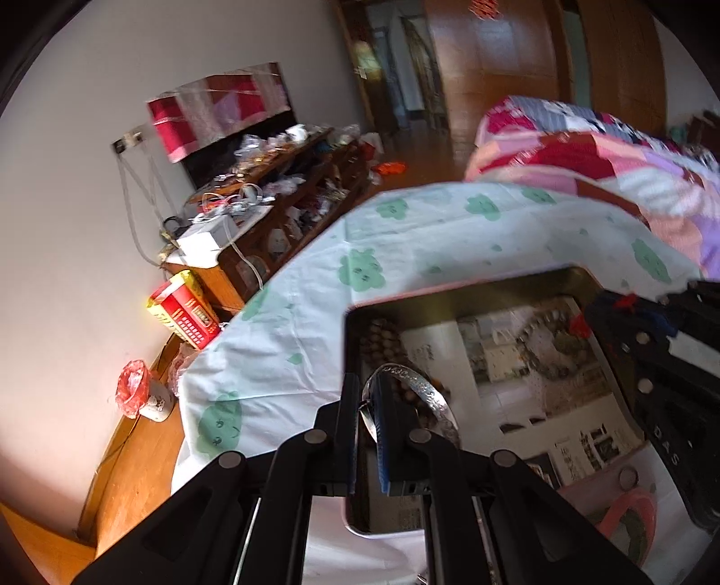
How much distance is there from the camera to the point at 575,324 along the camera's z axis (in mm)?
177

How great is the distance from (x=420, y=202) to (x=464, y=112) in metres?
2.834

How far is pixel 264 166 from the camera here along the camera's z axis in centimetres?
107.8

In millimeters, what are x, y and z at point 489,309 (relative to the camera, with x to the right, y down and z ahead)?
(105, 0, 213)

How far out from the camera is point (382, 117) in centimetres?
278.2

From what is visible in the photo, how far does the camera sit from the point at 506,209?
12.17 inches

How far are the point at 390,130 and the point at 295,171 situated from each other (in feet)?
7.773

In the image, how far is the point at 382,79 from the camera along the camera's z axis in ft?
8.744

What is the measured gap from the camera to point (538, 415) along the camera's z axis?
0.152m

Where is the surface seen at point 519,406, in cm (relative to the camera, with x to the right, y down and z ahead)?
(10.9, 6.7, 16.1)

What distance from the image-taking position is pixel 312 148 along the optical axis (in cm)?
148.0

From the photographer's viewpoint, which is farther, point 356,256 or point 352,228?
point 352,228

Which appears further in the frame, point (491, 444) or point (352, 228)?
point (352, 228)

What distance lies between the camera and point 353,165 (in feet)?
5.643

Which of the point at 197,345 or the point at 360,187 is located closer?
the point at 197,345

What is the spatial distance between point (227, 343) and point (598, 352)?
1.125 ft

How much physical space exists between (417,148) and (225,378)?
307.4 centimetres

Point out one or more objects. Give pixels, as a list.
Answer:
- grey bead bracelet (535, 333)
- silver bangle (428, 391)
- open pink tin (473, 281)
- pink bangle (630, 517)
- small ring (626, 474)
